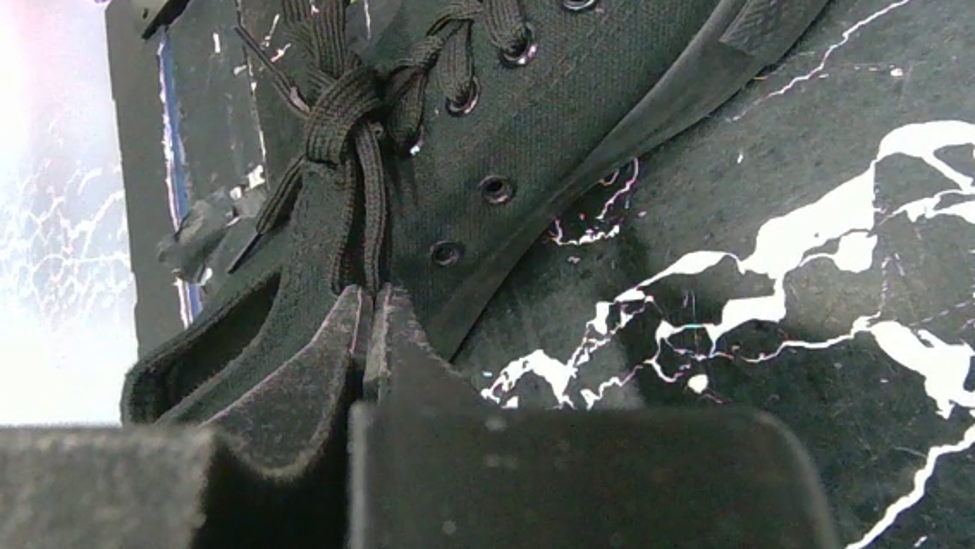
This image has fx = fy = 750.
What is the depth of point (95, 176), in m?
0.432
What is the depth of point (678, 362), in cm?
17.1
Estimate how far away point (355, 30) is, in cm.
26.9
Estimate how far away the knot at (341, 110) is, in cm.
17.7
